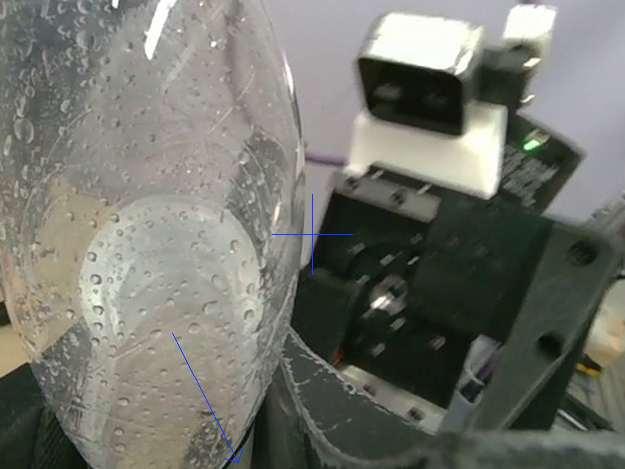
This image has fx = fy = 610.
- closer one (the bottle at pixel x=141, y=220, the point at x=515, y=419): The bottle at pixel x=141, y=220
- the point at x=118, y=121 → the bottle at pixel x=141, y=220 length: 11 mm
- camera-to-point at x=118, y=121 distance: 65 mm
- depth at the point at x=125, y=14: 62 mm
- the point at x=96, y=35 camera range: 62 mm
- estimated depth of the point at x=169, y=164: 67 mm
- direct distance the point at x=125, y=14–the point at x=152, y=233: 24 mm
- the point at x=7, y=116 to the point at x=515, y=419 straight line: 168 mm
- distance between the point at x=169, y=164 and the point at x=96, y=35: 16 mm
